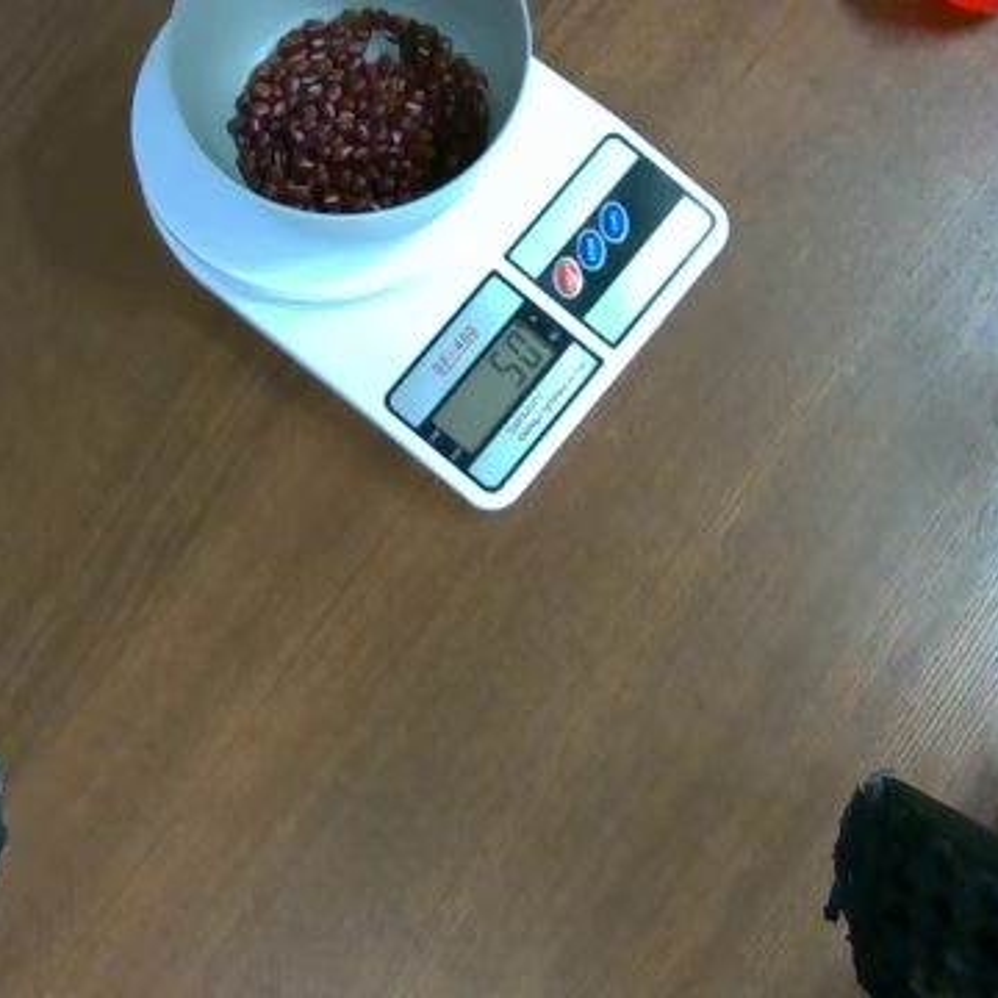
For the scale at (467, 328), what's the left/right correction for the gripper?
1.3 cm right
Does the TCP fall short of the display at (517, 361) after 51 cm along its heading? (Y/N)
N
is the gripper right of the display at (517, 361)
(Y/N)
N
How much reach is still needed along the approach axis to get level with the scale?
26.6 cm
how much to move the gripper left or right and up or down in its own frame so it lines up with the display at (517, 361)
3.2 cm right and 3.2 cm down
